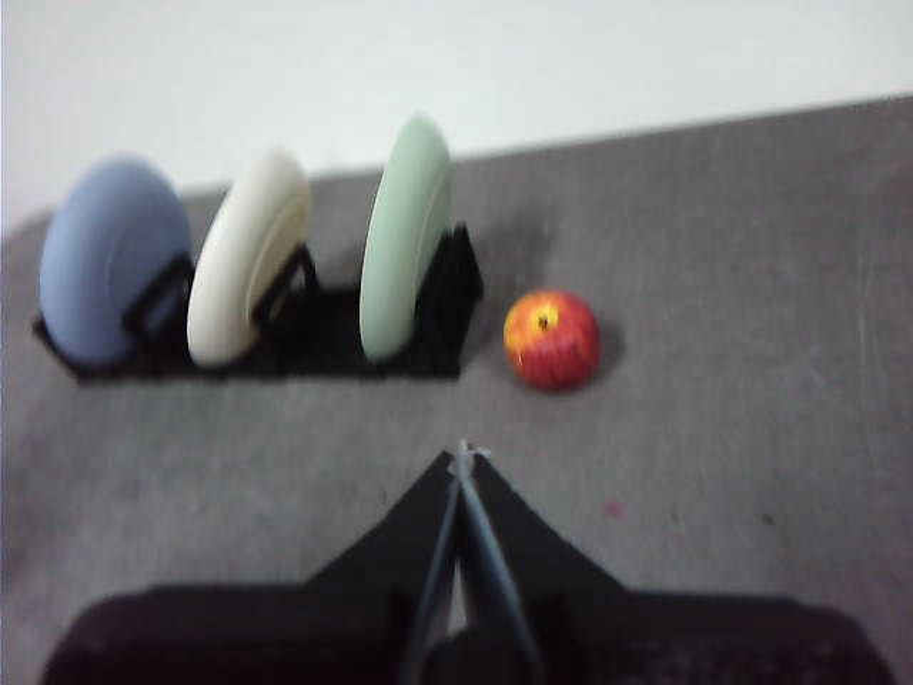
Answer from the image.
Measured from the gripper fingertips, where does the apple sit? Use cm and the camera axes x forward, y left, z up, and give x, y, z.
(31.8, -5.8, 2.8)
